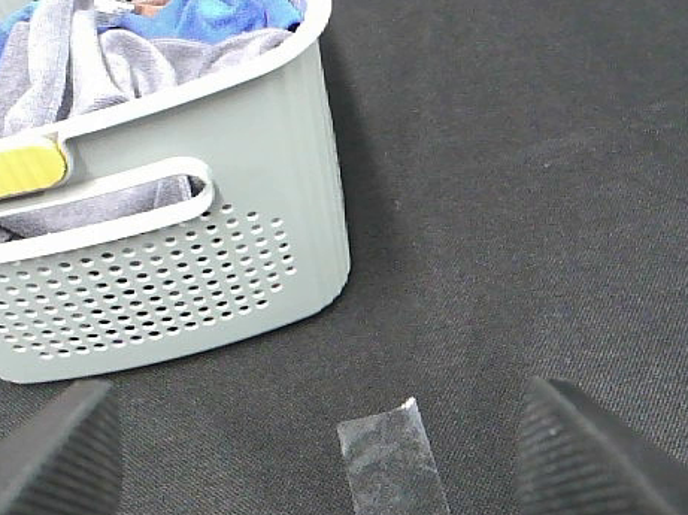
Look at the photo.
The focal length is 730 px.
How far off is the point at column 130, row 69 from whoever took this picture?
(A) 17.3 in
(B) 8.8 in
(A) 17.3 in
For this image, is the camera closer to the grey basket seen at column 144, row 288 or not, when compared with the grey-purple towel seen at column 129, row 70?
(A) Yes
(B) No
(A) Yes
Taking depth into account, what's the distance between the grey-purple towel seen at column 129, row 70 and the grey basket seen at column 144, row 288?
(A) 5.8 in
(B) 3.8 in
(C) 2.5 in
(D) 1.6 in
(A) 5.8 in
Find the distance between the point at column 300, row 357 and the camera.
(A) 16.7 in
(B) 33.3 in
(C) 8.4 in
(A) 16.7 in
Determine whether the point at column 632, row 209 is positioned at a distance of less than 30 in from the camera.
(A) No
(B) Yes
(B) Yes
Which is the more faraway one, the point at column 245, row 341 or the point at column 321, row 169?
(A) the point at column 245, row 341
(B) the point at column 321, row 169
(A) the point at column 245, row 341
